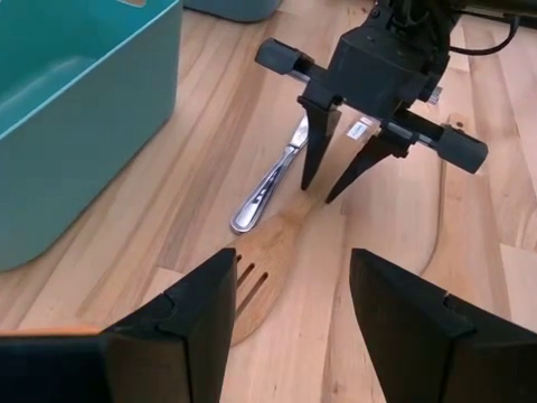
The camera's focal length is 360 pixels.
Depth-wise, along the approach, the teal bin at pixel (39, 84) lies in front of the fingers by 28.8 centimetres.
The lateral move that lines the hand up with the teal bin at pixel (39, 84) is 23.8 centimetres left.
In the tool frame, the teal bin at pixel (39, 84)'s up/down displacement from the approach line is 4.6 centimetres up.
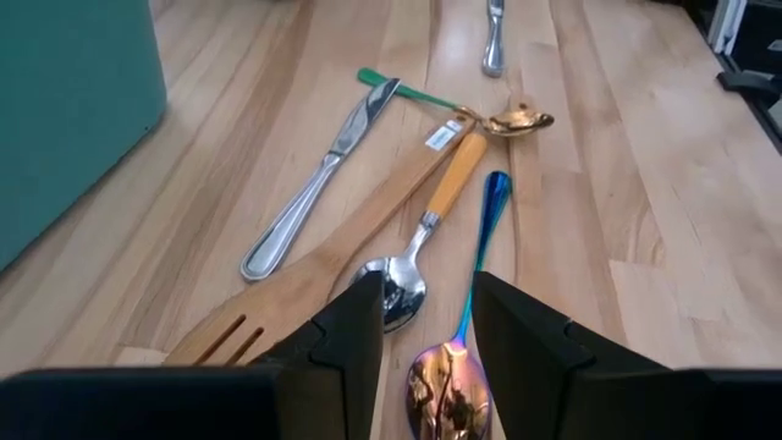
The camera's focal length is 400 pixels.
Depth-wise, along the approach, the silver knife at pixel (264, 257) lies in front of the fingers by 11.3 centimetres.
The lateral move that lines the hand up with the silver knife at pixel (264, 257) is 8.6 centimetres left.
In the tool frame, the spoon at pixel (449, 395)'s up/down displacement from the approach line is 8.5 centimetres down.
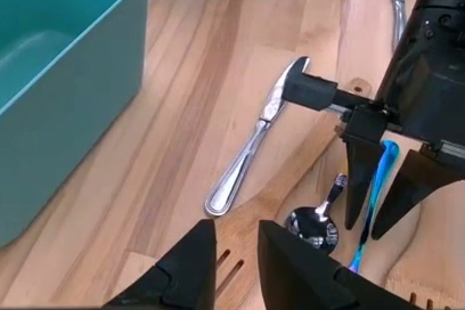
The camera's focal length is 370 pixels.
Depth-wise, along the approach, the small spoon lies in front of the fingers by 15.3 centimetres.
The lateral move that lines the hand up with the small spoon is 6.8 centimetres right.
